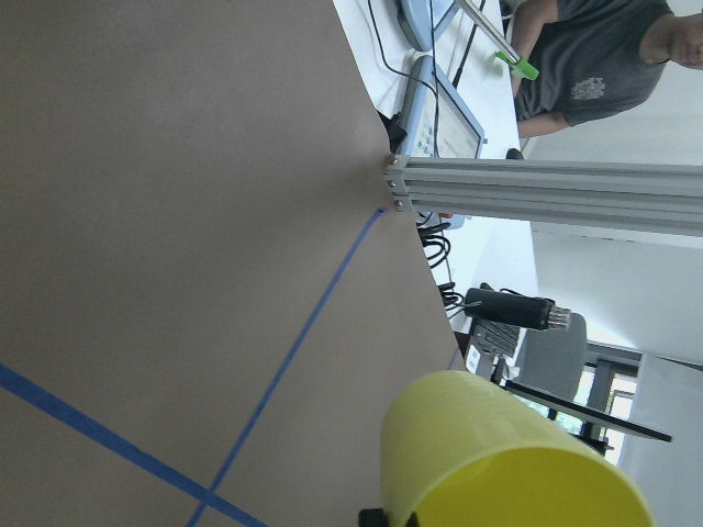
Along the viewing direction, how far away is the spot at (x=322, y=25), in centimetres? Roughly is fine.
Roughly 46cm from the viewpoint.
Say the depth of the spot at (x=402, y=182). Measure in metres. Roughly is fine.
Estimated at 0.58m.
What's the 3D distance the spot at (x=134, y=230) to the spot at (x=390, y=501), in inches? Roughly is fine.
That's roughly 10in.
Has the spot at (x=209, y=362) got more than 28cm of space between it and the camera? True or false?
True.
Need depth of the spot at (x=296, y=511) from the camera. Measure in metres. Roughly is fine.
That's 0.54m.
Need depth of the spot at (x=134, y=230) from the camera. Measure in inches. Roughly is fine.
It's 13in away.
